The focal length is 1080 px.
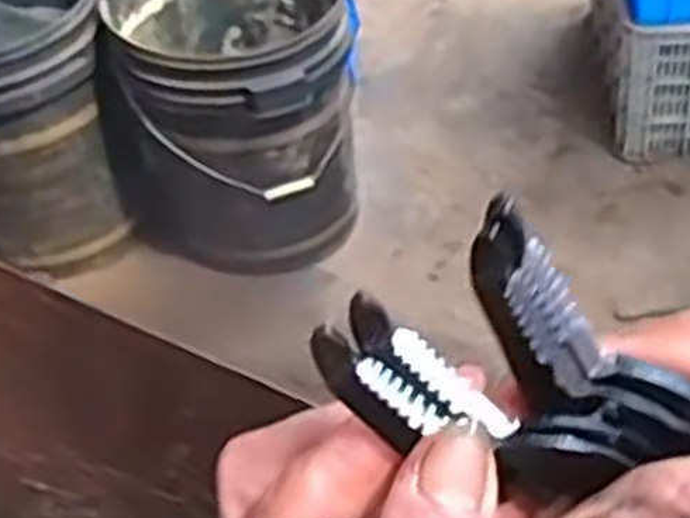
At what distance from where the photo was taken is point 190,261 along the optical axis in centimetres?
200.1

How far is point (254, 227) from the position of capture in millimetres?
1826

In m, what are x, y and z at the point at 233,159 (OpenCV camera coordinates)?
(-0.170, -0.151, 1.767)

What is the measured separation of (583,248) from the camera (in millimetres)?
1890

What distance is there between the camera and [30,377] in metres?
0.526

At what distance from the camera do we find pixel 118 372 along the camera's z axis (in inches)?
19.76

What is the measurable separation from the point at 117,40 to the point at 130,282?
44.0cm

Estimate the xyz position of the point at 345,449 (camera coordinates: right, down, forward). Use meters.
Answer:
(0.000, 0.038, 0.214)

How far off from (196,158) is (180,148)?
0.091 feet

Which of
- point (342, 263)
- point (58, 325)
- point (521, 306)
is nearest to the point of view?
point (521, 306)

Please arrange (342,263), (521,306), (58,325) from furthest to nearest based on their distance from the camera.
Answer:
(342,263)
(58,325)
(521,306)

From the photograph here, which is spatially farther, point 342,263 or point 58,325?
point 342,263

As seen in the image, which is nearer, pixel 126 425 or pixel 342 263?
pixel 126 425

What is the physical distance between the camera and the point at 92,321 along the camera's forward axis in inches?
19.27

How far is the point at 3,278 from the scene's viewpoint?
0.490m

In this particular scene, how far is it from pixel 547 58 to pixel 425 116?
1.088 feet

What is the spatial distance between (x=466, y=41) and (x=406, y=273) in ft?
2.546

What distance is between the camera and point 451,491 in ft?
0.652

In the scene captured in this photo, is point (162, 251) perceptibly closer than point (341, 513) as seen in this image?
No

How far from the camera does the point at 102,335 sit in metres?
0.492

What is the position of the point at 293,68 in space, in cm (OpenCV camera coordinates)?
(-6.9, -27.3, 164.0)

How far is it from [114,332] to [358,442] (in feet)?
0.963

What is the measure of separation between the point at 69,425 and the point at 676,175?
1.654 metres
